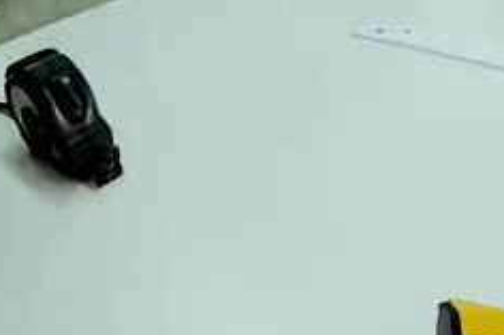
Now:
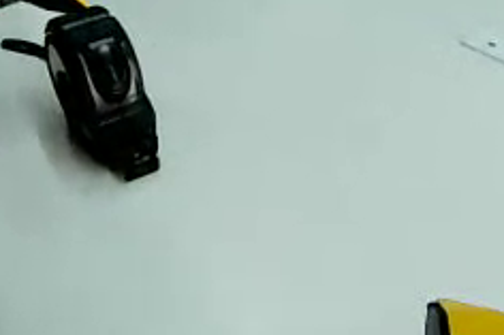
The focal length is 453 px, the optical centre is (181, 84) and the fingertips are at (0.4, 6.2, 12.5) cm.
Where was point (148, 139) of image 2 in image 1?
[109, 151]
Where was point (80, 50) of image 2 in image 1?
[44, 84]
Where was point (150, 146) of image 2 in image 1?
[112, 156]
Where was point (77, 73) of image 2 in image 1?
[44, 104]
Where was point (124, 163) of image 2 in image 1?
[94, 172]
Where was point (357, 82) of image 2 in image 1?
[274, 80]
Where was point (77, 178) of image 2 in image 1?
[51, 193]
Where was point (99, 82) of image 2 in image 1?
[63, 108]
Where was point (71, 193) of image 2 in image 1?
[47, 207]
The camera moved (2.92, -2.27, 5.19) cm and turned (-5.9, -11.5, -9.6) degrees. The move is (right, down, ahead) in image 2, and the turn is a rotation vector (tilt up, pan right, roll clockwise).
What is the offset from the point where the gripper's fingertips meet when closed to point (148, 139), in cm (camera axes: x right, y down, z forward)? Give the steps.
Match in image 1: (109, 151)
Lens distortion: small
Without the rotation = (109, 151) rotated by (5.9, 11.5, 9.6) degrees = (194, 98)
Shift in x = 194 - 148 = 46 px
Pixels from centre = 194 - 181 = 13 px
Depth = (focal length · move right - pixels from centre · move ahead) / shift = (453 · 2.92 - 13 · 5.19) / 46 = (1322.76 - 67.47) / 46 = 1255.29 / 46 = 27.3 cm
Right of the camera = (x - centre x) · depth / focal length = (148 - 181) · 27.3 / 453 = -2.0 cm
Down from the camera = (y - centre y) · depth / focal length = (139 - 84) · 27.3 / 453 = 3.3 cm
Offset = (right, down, depth) - fingertips = (-2.0, 3.3, 27.3) - (0.4, 6.2, 12.5) = (-2.4, -2.9, 14.8) cm
Between the fingers? no
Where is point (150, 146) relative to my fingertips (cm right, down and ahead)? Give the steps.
Match in image 1: (112, 156)
Lens distortion: small
Without the rotation = (112, 156) rotated by (5.9, 11.5, 9.6) degrees = (196, 104)
Shift in x = 196 - 150 = 46 px
Pixels from centre = 196 - 181 = 15 px
Depth = (focal length · move right - pixels from centre · move ahead) / shift = (453 · 2.92 - 15 · 5.19) / 46 = (1322.76 - 77.85) / 46 = 1244.91 / 46 = 27.1 cm
Right of the camera = (x - centre x) · depth / focal length = (150 - 181) · 27.1 / 453 = -1.9 cm
Down from the camera = (y - centre y) · depth / focal length = (146 - 84) · 27.1 / 453 = 3.7 cm
Offset = (right, down, depth) - fingertips = (-1.9, 3.7, 27.1) - (0.4, 6.2, 12.5) = (-2.3, -2.5, 14.6) cm
Between the fingers? no
